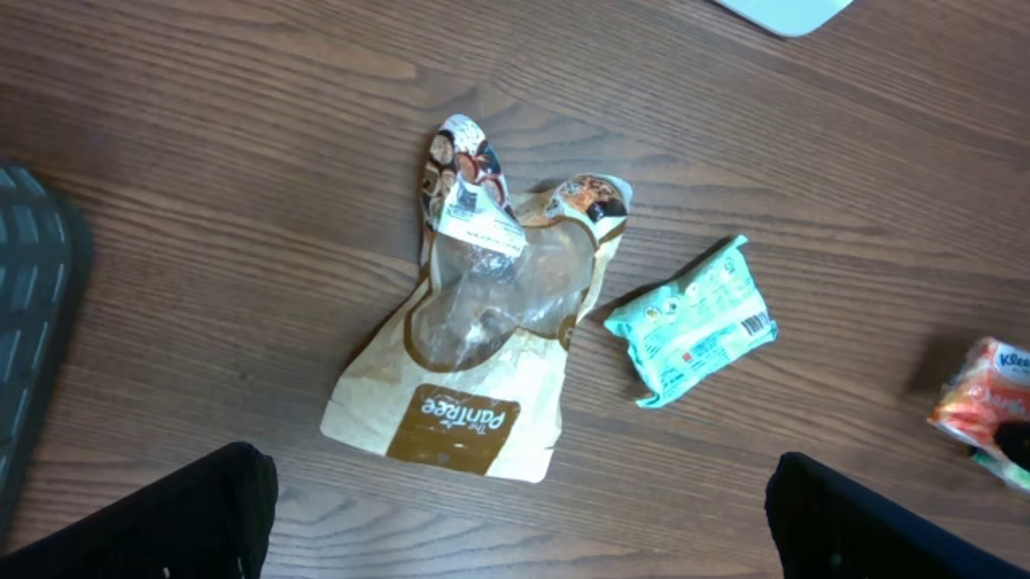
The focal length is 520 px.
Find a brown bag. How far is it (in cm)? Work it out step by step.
Pixel: (448, 388)
Opposite edges: (427, 462), (535, 193)
Span in the image = sqrt((535 - 427)**2 + (462 - 193)**2) = 290 px
Physical span ~ 18.5 cm
Depth = focal length * physical span / span in the image = 520 * 18.5 / 290 = 33.2 cm
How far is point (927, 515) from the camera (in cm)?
42.9
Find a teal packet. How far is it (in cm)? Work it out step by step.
Pixel: (696, 322)
Opposite edges: (668, 281), (720, 368)
Span in the image = sqrt((720 - 668)**2 + (368 - 281)**2) = 101 px
Physical span ~ 7.0 cm
Depth = focal length * physical span / span in the image = 520 * 7.0 / 101 = 36.0 cm
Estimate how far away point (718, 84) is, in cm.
36.8
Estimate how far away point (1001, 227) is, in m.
0.42
